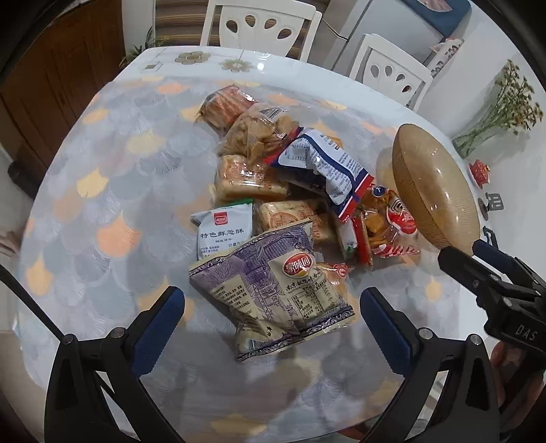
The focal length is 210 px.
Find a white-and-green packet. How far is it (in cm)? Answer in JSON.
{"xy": [225, 232], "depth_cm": 19.4}
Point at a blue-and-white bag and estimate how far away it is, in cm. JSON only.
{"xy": [324, 167], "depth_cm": 18.5}
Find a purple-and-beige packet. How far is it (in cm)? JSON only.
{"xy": [273, 293], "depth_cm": 15.3}
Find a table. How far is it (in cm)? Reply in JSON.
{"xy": [102, 177], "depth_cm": 19.5}
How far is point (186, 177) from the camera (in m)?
0.224
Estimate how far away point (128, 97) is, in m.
0.245
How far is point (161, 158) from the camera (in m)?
0.223
